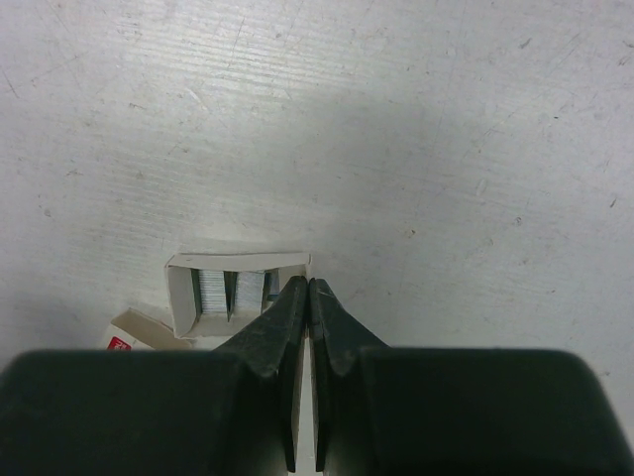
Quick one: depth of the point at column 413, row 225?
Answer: 15.3 cm
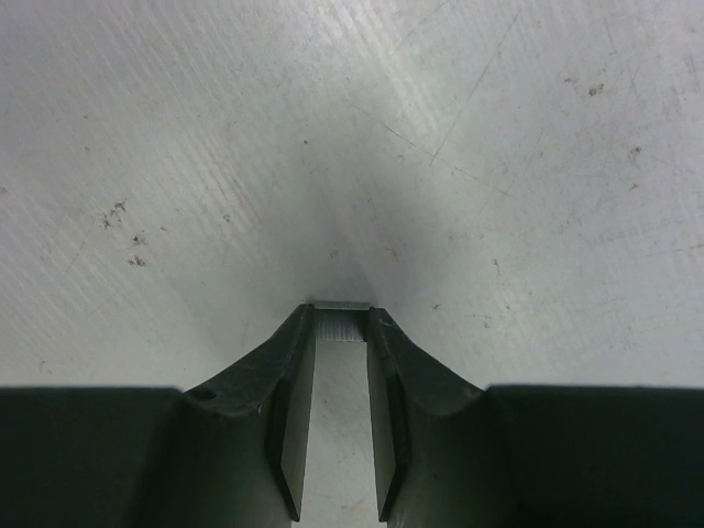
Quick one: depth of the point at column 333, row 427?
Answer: 16.6 cm
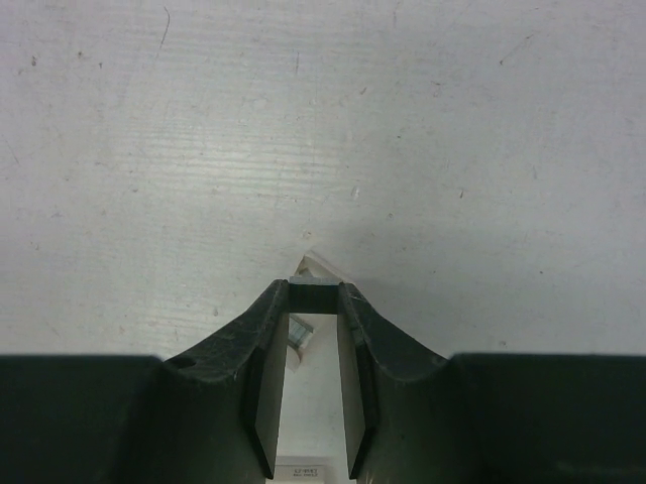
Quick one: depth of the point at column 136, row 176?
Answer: 20.2 cm
